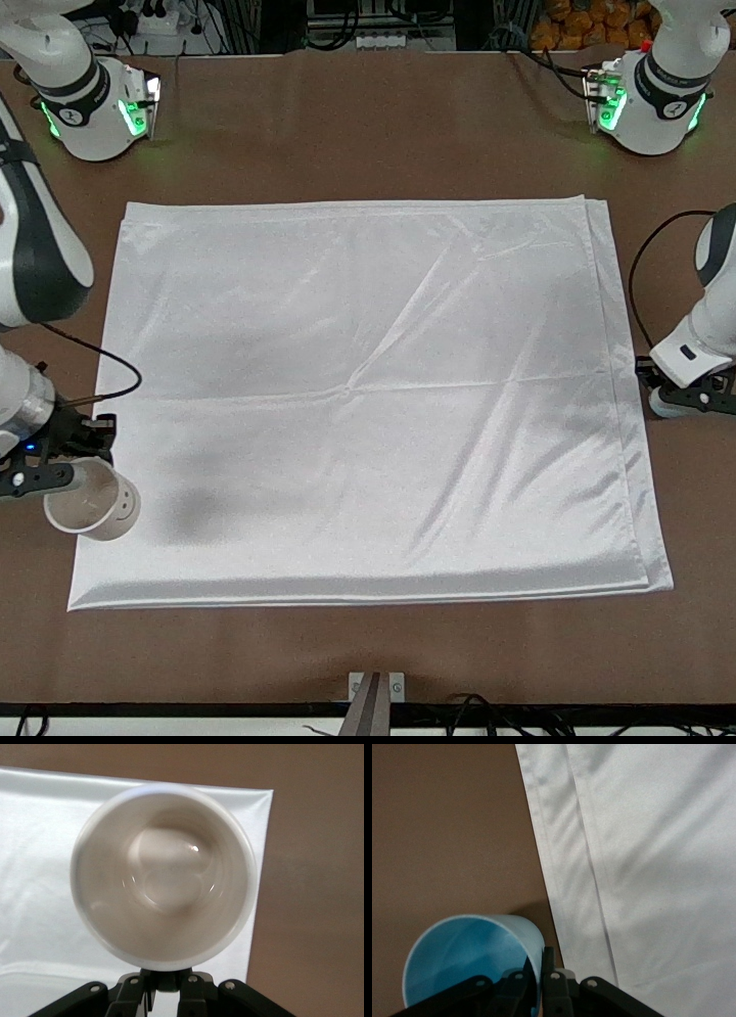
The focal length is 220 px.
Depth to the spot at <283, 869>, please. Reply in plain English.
Looks like 336 millimeters.
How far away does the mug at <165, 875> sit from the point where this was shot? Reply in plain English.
Depth: 191 millimeters.
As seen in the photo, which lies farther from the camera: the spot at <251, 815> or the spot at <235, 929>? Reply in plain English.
The farther one is the spot at <251, 815>.
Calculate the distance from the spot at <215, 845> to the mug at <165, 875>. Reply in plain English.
It's about 49 millimeters.
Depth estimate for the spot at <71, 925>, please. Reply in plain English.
360 millimeters.
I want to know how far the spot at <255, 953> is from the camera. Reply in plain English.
Looks like 345 millimeters.
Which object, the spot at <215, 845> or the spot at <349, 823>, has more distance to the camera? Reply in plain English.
The more distant is the spot at <349, 823>.
